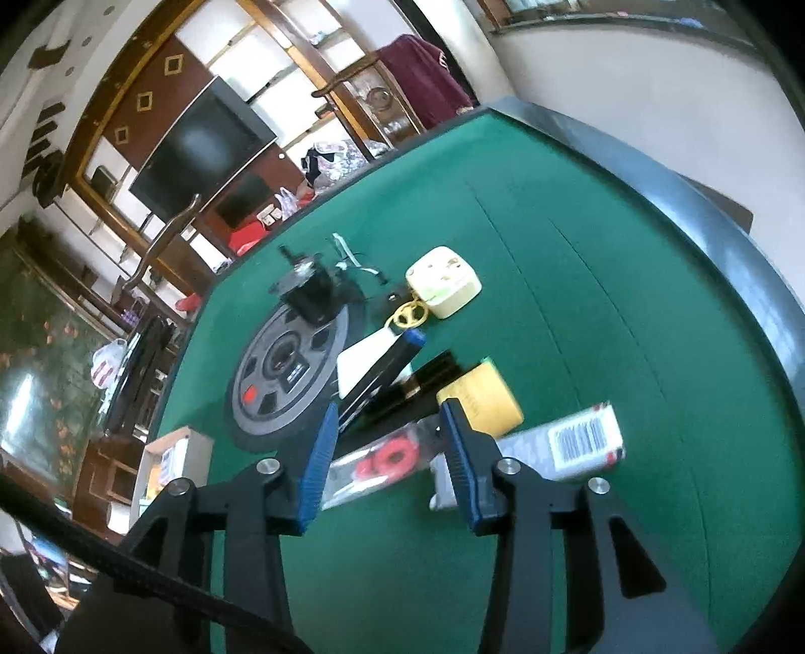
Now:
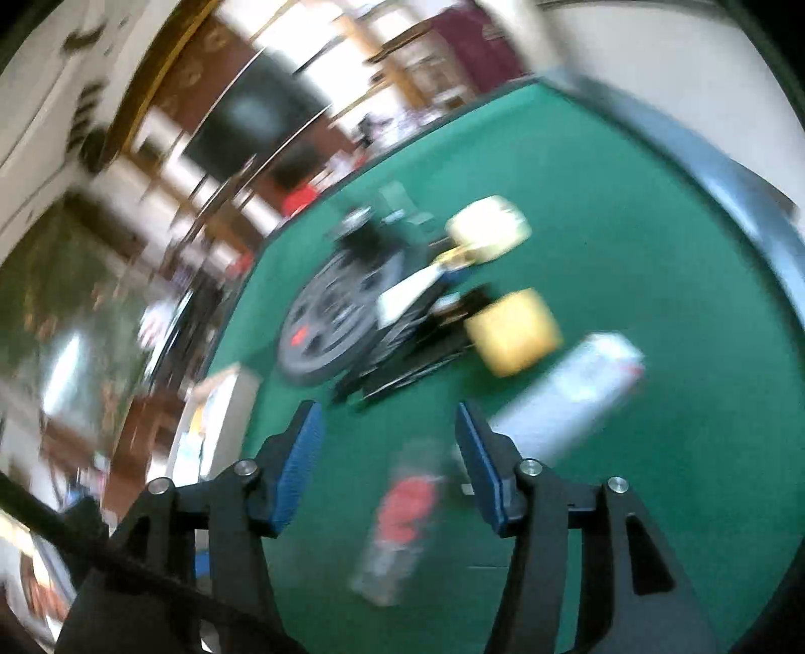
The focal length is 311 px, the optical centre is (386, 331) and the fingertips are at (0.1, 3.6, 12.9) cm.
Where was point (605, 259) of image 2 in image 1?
[571, 312]
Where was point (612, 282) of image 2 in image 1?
[580, 340]
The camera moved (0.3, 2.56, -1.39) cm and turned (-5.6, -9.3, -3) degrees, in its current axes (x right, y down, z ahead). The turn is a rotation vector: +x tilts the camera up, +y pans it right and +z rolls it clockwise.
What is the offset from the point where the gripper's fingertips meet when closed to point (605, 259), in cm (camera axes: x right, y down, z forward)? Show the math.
In image 1: (571, 312)
Lens distortion: too large to triangulate
Depth ~ 16.3 cm
Right of the camera ~ 14.3 cm
Down from the camera ~ -4.7 cm
From the fingertips = (right, down, depth) - fingertips = (14.3, -4.7, 16.3) - (0.1, 3.6, 12.9) = (14.2, -8.3, 3.4) cm
Between the fingers? no
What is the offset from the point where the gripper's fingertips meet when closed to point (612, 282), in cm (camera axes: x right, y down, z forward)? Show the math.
In image 1: (580, 340)
Lens distortion: too large to triangulate
Depth ~ 15.3 cm
Right of the camera ~ 14.0 cm
Down from the camera ~ -3.0 cm
From the fingertips = (right, down, depth) - fingertips = (14.0, -3.0, 15.3) - (0.1, 3.6, 12.9) = (13.9, -6.6, 2.4) cm
Between the fingers? no
